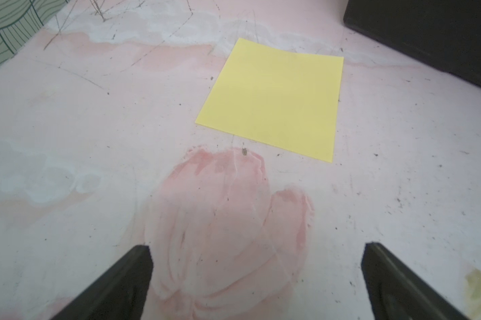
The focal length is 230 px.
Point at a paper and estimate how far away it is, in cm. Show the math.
Pixel: (271, 102)
Endpoints: (218, 77), (337, 110)
Apparent span = √((337 - 218)² + (110 - 77)²) = 123 px
Real span ≈ 12.1 cm
Distance from the camera = focal length × real span / apparent span = 230 × 12.1 / 123 = 22.6 cm
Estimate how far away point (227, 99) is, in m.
0.216
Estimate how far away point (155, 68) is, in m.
0.237
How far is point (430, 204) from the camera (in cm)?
16.7
